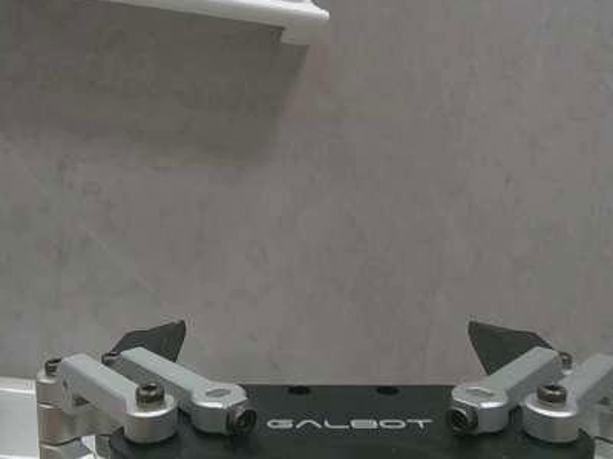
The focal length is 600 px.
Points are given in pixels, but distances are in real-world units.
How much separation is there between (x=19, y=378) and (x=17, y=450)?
66mm

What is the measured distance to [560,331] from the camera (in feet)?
2.06

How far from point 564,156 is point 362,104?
21.3 cm

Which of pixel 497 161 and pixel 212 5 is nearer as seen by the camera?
pixel 212 5

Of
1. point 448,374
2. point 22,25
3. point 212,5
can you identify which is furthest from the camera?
point 448,374

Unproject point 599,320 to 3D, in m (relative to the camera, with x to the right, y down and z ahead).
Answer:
(0.307, 0.095, 0.628)

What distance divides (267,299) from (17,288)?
0.788ft

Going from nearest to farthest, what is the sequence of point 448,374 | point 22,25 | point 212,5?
point 212,5 → point 22,25 → point 448,374

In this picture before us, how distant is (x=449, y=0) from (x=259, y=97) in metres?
0.21

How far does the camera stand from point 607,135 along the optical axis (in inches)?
23.49

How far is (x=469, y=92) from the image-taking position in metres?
0.58

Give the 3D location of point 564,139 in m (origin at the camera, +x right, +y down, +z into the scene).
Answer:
(0.260, -0.091, 0.594)

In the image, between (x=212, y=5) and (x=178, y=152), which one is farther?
(x=178, y=152)

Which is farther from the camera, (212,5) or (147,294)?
(147,294)

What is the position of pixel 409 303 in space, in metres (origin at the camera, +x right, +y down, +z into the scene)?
(0.104, 0.074, 0.608)

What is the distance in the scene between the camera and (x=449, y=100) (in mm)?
578

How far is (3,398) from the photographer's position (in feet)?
1.84

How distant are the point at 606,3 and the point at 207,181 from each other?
0.43 metres

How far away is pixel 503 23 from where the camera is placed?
0.57 m

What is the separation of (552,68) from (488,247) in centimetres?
19.0

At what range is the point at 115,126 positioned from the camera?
55.1 centimetres

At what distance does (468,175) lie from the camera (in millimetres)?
591

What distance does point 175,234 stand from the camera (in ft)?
1.89
